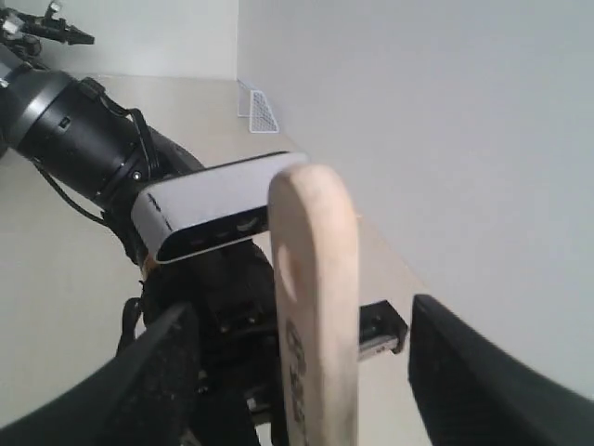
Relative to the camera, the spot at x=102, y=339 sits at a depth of 0.536 meters.
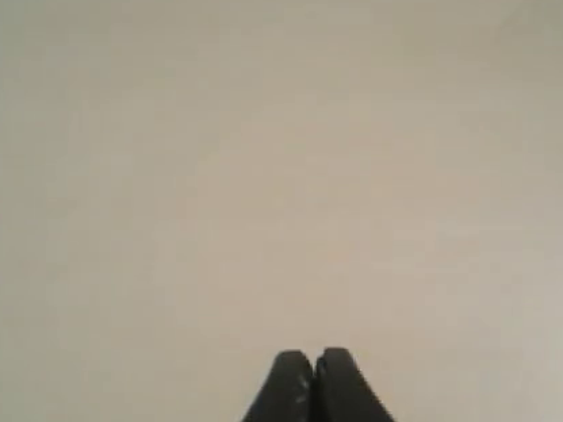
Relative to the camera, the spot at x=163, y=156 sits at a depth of 0.432 meters.
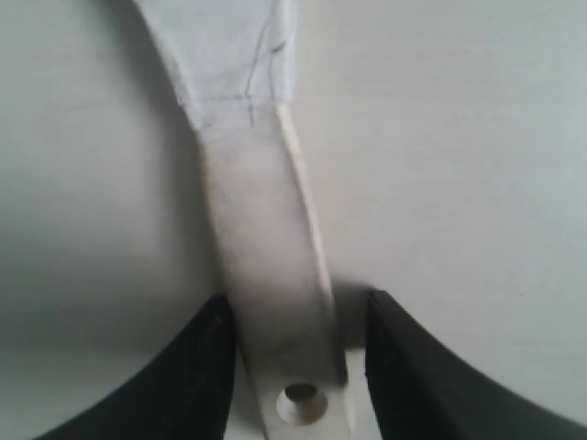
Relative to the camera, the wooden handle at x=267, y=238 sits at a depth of 0.100 meters.
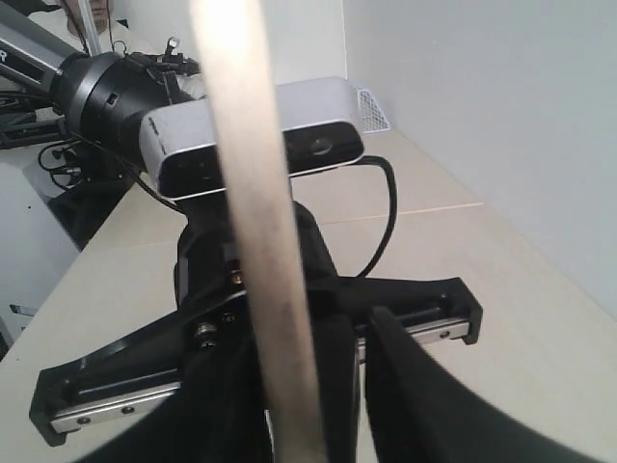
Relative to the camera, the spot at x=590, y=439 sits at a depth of 0.402 meters.
